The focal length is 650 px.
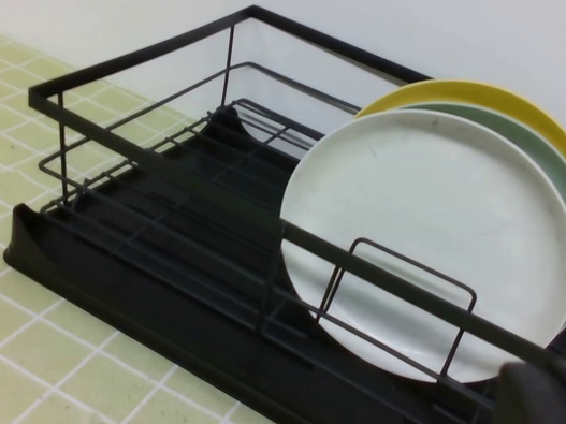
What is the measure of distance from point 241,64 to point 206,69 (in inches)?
1.78

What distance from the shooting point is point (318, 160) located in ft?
1.388

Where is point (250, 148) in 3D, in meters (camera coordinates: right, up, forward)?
(-0.031, 0.062, 0.636)

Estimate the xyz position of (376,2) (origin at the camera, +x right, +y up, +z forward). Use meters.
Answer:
(0.077, 0.173, 0.547)

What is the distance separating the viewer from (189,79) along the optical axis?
2.208 feet

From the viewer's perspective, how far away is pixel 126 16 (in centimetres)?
65.9

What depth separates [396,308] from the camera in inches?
16.86

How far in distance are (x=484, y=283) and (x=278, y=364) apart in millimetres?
142

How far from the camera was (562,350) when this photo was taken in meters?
0.480

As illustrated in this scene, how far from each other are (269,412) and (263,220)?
0.126m

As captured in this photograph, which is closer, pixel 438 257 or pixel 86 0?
pixel 438 257

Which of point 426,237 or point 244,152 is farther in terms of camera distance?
point 244,152

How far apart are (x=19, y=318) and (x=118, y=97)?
1.100 feet

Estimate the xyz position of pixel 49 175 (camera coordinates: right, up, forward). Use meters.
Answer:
(-0.205, 0.032, 0.578)

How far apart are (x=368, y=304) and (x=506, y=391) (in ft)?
1.081

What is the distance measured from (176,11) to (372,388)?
40.3 centimetres

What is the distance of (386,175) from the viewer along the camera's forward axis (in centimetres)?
41.2

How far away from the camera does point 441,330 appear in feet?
1.369

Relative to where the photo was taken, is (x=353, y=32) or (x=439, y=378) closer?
(x=439, y=378)

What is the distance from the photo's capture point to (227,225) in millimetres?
546

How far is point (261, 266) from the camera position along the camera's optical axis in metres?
0.516
